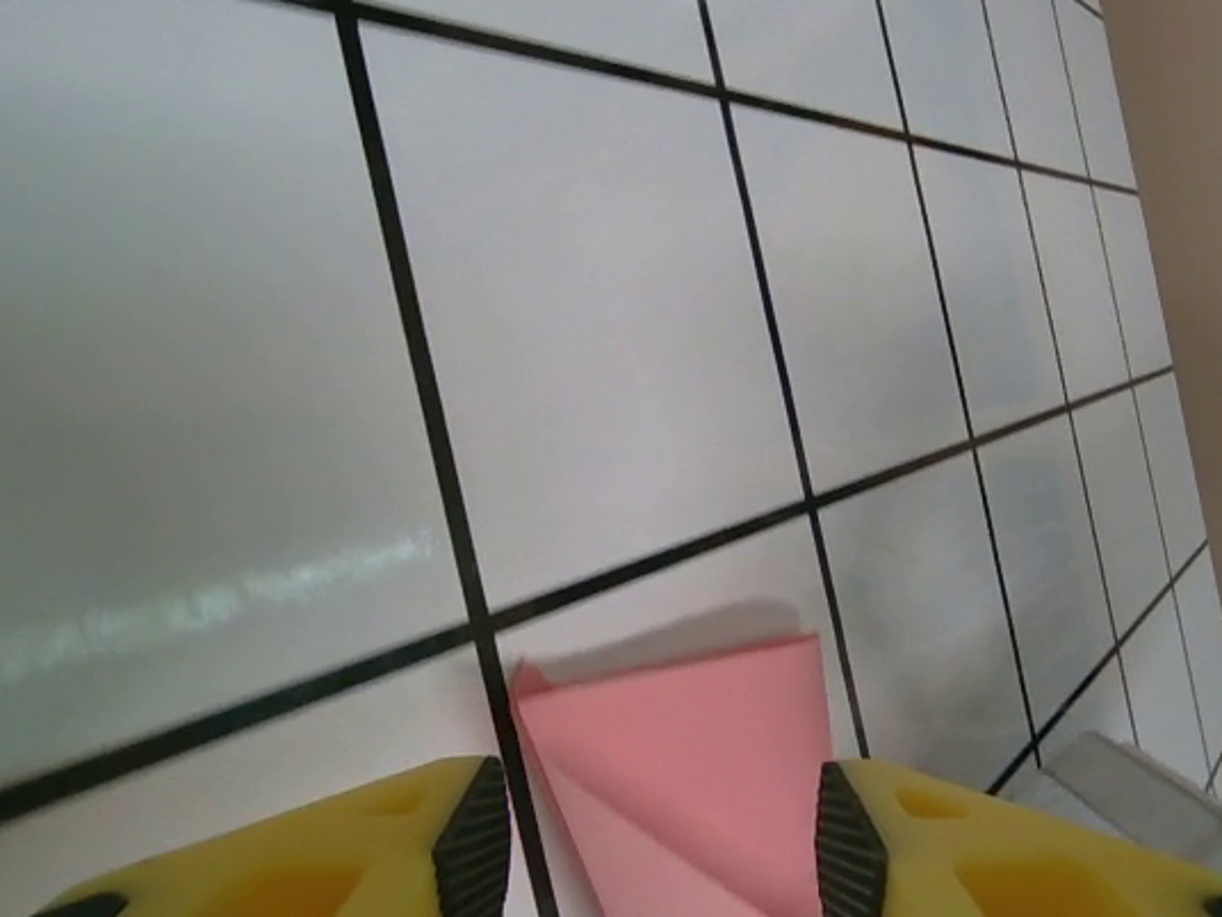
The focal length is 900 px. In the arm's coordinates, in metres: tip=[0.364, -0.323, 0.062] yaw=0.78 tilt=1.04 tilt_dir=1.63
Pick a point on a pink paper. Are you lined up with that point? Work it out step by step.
Pink paper: pixel (682, 767)
Where the gripper would land, going straight down: (380, 771)
Offset right in the picture ≈ 0.066 m
Offset up in the picture ≈ -0.003 m
Picture right, in the arm's axes = (cos(yaw), sin(yaw)) = (cos(0.78), sin(0.78)) = (0.711, 0.703)
Picture up, in the arm's axes = (-sin(yaw), cos(yaw)) = (-0.703, 0.711)
Move = offset right × picture right + offset up × picture up = 0.066 × (0.711, 0.703) + (-0.003) × (-0.703, 0.711) = (0.049, 0.044) m
Target = tip + move = (0.364, -0.323) + (0.049, 0.044) = (0.413, -0.279) m
Length of the move = √(0.049² + 0.044²) = 0.066 m
Lined up (within 0.02 m)? 0.066 ≥ 0.02, so no
